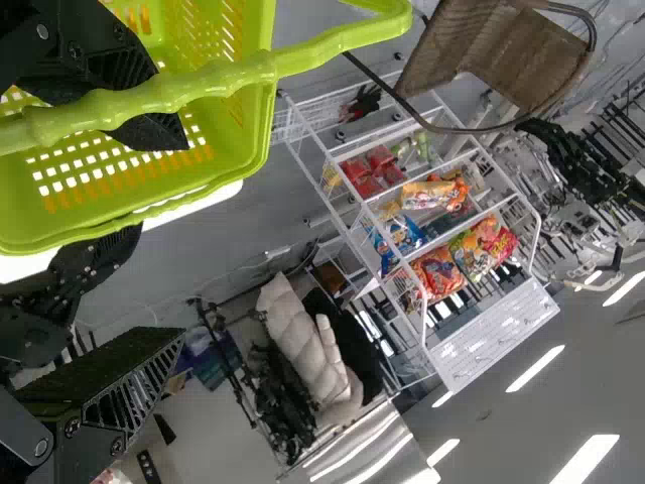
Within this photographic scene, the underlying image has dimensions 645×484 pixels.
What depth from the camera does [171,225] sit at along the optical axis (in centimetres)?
229.0

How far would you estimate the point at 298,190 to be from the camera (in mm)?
2773

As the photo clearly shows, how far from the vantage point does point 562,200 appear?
3.217 metres

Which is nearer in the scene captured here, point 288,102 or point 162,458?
point 288,102

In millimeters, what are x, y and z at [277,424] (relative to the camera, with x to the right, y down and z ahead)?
(-339, 1432, 3034)

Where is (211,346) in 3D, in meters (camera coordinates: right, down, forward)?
(-1.093, 1.070, 3.905)

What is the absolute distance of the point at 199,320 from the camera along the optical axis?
12.184 feet

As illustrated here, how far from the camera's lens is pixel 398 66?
2.023 meters

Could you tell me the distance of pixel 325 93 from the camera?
1933mm

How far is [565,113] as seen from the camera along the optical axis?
499.5cm

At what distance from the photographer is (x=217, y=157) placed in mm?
428

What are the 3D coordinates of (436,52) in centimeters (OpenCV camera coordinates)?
(41.8, -67.3, 142.8)

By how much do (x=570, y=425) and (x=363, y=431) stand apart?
2124mm

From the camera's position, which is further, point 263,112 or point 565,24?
point 565,24

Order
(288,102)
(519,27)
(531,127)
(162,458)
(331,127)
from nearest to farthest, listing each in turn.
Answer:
(519,27) → (288,102) → (331,127) → (162,458) → (531,127)

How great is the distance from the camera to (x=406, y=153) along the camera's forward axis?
6.378ft

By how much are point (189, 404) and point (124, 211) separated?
4480mm

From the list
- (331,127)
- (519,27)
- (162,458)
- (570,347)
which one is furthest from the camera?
(570,347)

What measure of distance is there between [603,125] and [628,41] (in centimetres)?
272.8

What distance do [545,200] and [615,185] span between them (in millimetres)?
920

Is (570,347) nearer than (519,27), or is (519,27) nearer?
(519,27)

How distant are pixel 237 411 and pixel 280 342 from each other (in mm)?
1306

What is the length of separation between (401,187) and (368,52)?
725 mm
